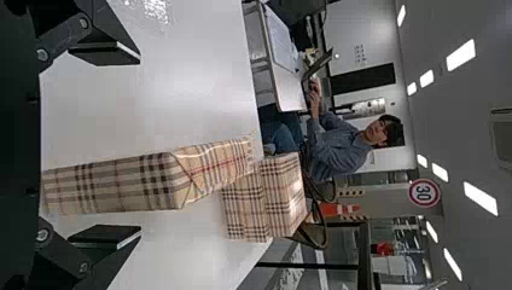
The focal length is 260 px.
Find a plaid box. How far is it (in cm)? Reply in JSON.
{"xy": [158, 181], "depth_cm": 13.2}
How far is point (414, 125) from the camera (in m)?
8.621
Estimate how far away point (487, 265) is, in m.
4.499
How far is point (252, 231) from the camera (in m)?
0.348
